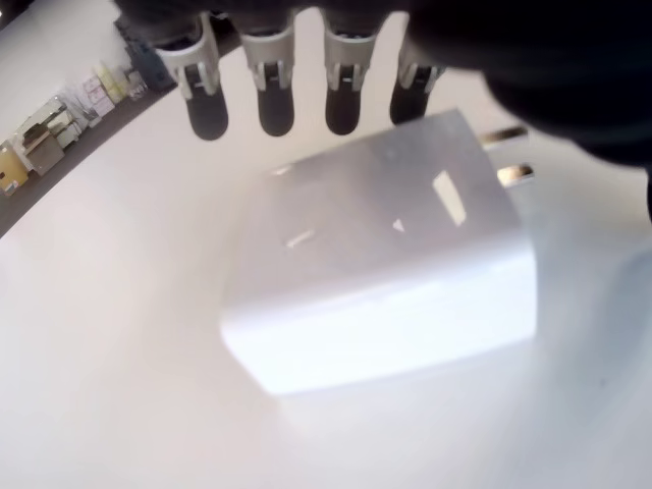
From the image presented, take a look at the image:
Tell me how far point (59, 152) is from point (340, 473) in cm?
516.4

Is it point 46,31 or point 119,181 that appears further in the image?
point 46,31

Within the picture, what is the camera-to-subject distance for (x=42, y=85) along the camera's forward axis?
383.5 centimetres

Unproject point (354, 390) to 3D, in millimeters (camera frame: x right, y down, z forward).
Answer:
(6, 29, 88)

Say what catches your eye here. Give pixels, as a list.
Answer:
- charger (382,264)

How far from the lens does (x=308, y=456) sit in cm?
7.9

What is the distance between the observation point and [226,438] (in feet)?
0.293

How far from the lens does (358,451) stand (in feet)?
0.251

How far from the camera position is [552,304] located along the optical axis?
0.082 m

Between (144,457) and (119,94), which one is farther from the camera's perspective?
(119,94)

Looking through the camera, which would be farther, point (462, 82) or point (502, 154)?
point (462, 82)

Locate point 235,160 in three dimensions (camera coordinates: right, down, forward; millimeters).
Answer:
(-43, -45, 202)

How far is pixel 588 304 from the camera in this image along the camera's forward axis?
7.7 centimetres

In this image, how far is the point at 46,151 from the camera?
153.48 inches

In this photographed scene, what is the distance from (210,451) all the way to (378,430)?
40 mm

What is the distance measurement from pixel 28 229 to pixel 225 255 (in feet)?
1.004

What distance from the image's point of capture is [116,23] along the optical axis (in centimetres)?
408.8

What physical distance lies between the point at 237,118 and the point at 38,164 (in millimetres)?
4925
